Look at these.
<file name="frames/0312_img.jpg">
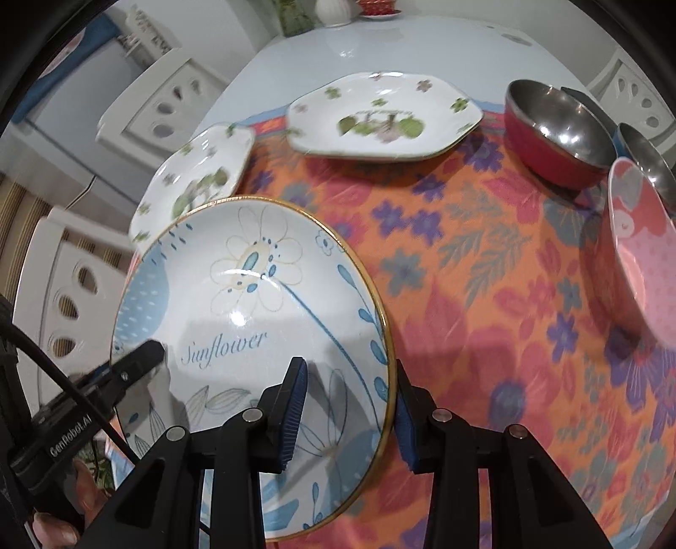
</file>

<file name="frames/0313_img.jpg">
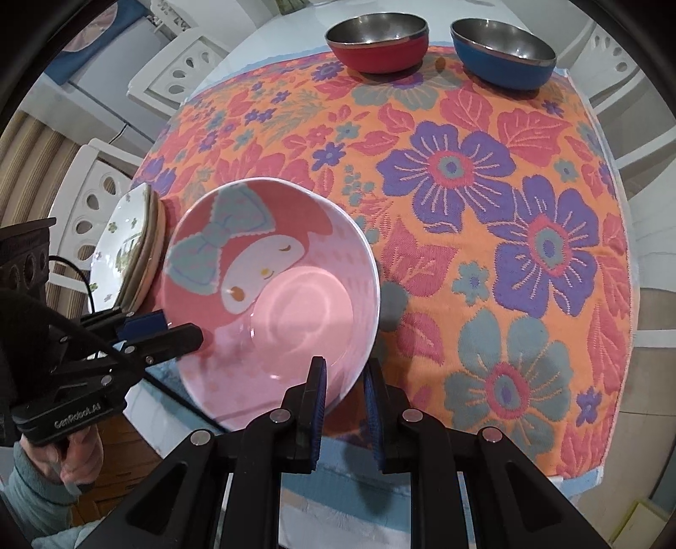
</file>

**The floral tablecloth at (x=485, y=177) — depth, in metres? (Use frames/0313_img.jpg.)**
About 0.163 m.

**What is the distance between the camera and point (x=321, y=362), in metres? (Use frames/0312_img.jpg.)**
About 0.125 m.

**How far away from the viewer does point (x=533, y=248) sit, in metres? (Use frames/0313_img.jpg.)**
About 0.143 m.

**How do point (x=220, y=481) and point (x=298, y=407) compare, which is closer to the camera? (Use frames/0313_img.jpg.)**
Point (x=220, y=481).

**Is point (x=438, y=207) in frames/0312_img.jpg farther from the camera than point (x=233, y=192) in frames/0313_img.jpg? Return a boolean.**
True

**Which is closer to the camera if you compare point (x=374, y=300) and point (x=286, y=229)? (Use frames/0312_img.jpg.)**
Point (x=374, y=300).

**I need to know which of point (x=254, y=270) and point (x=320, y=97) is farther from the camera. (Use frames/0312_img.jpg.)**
Point (x=320, y=97).

